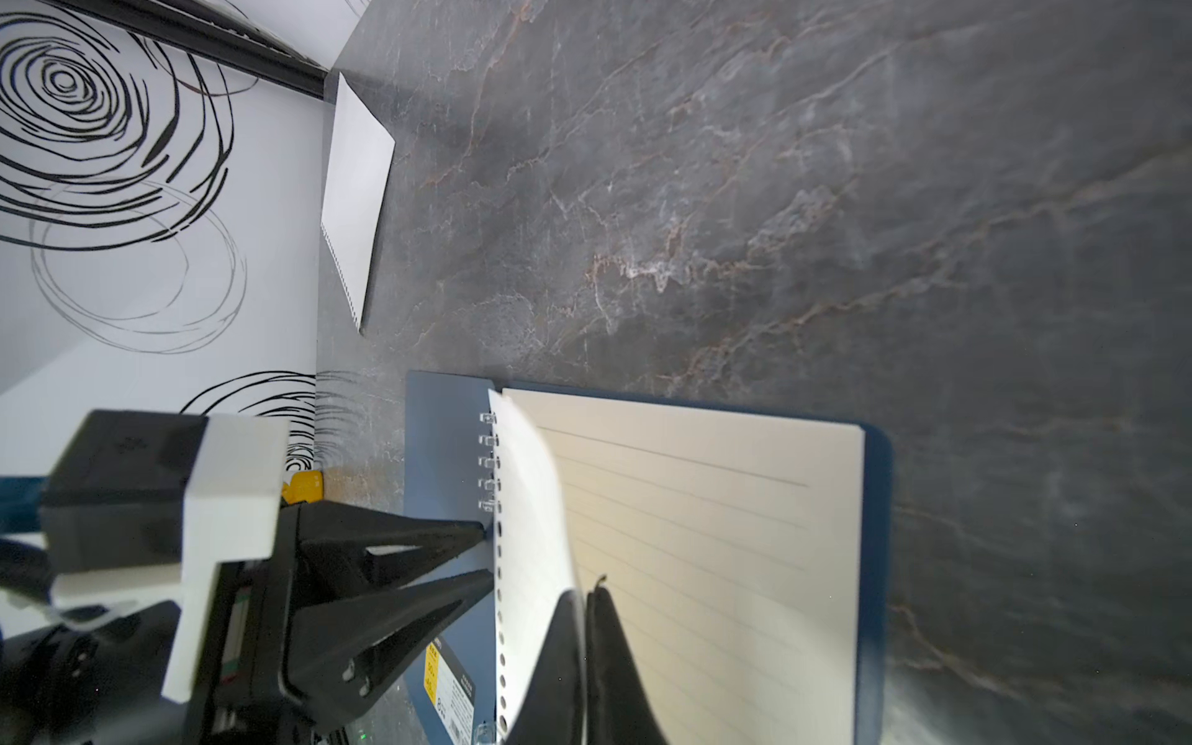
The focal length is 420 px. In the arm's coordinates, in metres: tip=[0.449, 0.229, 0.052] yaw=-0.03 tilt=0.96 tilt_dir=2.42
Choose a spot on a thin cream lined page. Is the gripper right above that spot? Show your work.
Thin cream lined page: at (714, 503)
Going straight down, the gripper lands at: (688, 565)
Gap right in the image ≈ 0.009 m
Gap up in the image ≈ 0.018 m
Image right, in the arm's axes = (cos(yaw), sin(yaw)) = (cos(-0.03), sin(-0.03)) = (1.000, -0.030)
Image up, in the arm's axes = (-sin(yaw), cos(yaw)) = (0.030, 1.000)
Move = gap right × image right + gap up × image up = 0.009 × (1.000, -0.030) + 0.018 × (0.030, 1.000) = (0.010, 0.018) m
Target = tip + move = (0.449, 0.229) + (0.010, 0.018) = (0.459, 0.247) m
Distance to move = √(0.010² + 0.018²) = 0.021 m
Lined up (within 0.02 m)? 0.021 ≥ 0.02, so no
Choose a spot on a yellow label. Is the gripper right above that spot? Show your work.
Yellow label: at (432, 681)
Going straight down, the gripper lands at: (688, 565)
Gap right in the image ≈ -0.201 m
Gap up in the image ≈ -0.119 m
Image right, in the arm's axes = (cos(yaw), sin(yaw)) = (cos(-0.03), sin(-0.03)) = (1.000, -0.030)
Image up, in the arm's axes = (-sin(yaw), cos(yaw)) = (0.030, 1.000)
Move = gap right × image right + gap up × image up = -0.201 × (1.000, -0.030) + (-0.119) × (0.030, 1.000) = (-0.205, -0.113) m
Target = tip + move = (0.449, 0.229) + (-0.205, -0.113) = (0.244, 0.116) m
Distance to move = √((-0.205)² + (-0.113)²) = 0.234 m
Lined up (within 0.02 m)? 0.234 ≥ 0.02, so no
